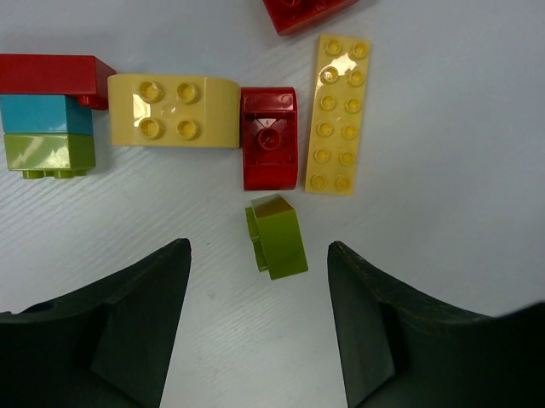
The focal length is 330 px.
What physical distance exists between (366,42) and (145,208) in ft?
0.550

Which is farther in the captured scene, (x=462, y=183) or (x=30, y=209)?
(x=462, y=183)

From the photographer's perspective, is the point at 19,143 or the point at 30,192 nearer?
the point at 19,143

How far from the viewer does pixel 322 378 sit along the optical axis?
0.792 feet

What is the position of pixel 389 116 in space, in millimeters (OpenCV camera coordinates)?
(78, -60, 214)

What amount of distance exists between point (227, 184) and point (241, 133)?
0.036 metres

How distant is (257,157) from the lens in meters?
0.189

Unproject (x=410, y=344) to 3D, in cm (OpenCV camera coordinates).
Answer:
(2.7, 2.6, 6.3)

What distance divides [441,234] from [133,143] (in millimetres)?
206

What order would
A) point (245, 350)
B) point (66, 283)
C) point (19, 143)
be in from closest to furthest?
point (19, 143), point (66, 283), point (245, 350)

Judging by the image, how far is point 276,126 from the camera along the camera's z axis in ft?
0.621

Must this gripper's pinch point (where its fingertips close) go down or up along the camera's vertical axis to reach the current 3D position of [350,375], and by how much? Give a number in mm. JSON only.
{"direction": "down", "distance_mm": 38}

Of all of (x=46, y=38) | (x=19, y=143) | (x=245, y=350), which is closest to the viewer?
(x=19, y=143)

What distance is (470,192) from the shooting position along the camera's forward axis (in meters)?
0.229

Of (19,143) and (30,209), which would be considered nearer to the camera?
(19,143)

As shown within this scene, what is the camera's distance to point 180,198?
20.9 cm

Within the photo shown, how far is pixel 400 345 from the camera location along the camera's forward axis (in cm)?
6.8

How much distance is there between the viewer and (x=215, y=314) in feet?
0.735

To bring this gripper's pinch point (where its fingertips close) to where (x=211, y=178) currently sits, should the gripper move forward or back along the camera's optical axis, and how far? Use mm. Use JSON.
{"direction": "forward", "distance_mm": 59}

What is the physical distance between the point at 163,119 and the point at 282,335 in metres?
0.164

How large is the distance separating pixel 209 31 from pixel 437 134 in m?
0.159

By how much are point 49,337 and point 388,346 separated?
68 millimetres

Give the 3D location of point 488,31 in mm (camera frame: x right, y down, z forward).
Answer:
(142, -115, 212)

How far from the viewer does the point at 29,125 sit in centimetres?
16.4

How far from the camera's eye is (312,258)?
0.225 metres

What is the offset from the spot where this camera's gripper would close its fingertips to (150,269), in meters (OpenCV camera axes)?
(-0.032, 0.002, -0.044)

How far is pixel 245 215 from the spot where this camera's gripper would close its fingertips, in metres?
0.067
